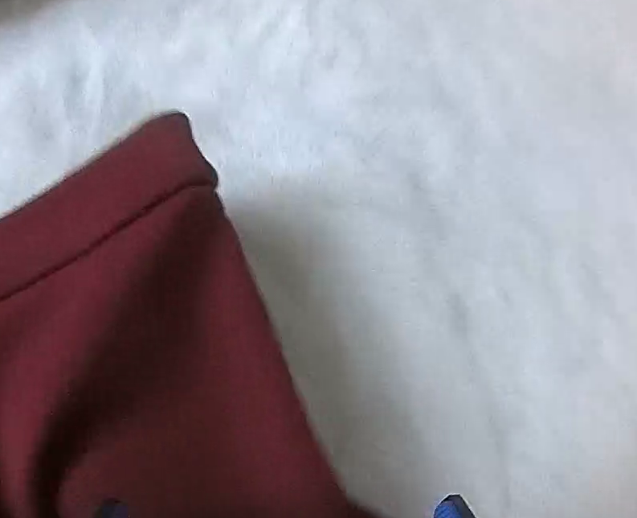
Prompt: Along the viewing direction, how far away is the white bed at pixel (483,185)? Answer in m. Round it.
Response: 0.24 m

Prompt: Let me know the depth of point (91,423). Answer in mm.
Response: 132 mm

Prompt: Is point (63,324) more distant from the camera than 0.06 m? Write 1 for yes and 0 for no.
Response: 1

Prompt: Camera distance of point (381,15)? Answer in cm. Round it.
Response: 29 cm

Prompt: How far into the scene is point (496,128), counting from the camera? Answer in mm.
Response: 259 mm

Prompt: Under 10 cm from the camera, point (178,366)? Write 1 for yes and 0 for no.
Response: 0

